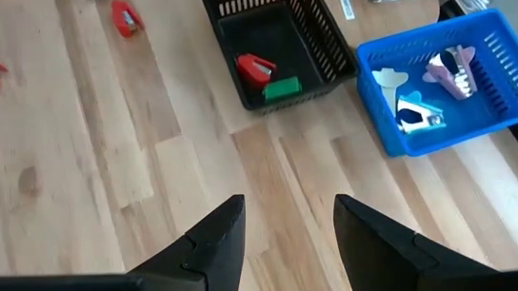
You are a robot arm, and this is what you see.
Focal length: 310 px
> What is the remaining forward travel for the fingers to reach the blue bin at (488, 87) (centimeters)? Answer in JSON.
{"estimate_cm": 22.9}
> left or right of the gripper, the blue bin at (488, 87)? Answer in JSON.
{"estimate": "right"}
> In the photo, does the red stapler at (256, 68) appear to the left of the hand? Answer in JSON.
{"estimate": true}
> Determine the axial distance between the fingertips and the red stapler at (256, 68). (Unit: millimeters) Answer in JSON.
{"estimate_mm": 231}
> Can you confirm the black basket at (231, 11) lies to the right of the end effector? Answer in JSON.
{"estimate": false}
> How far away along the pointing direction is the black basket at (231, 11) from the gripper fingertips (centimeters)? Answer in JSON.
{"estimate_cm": 28.4}
